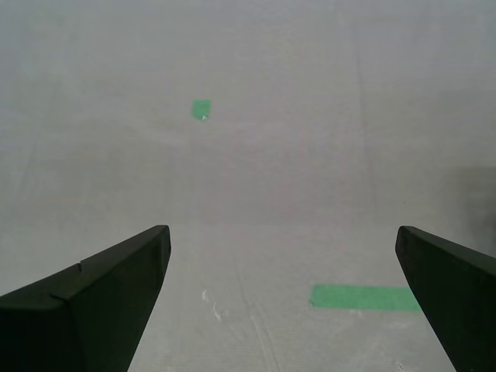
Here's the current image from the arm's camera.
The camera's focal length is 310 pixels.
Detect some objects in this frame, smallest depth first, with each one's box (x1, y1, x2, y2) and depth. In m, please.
- green tape strip: [310, 284, 421, 312]; 0.253 m
- small green tape square: [191, 99, 211, 120]; 0.325 m

